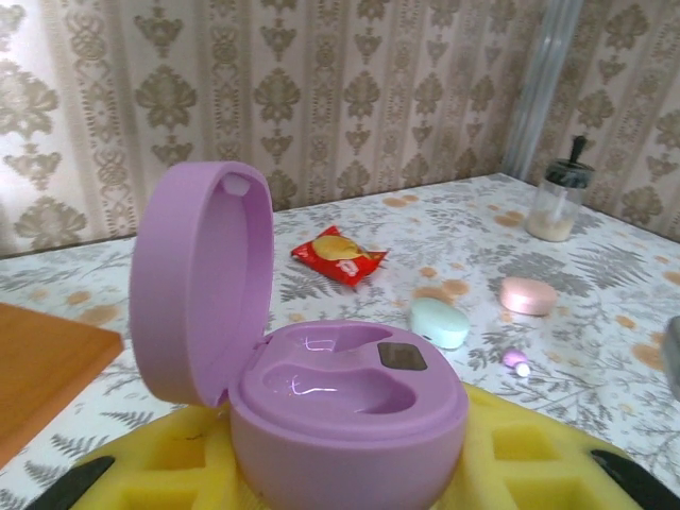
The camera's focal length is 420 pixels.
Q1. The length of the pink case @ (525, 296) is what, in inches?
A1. 2.2 in

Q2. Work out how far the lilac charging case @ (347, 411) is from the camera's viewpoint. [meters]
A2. 0.056 m

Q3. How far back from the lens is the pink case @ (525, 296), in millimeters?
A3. 436 mm

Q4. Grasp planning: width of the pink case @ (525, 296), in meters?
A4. 0.040 m

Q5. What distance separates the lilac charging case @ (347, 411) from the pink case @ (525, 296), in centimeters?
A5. 42.6 cm

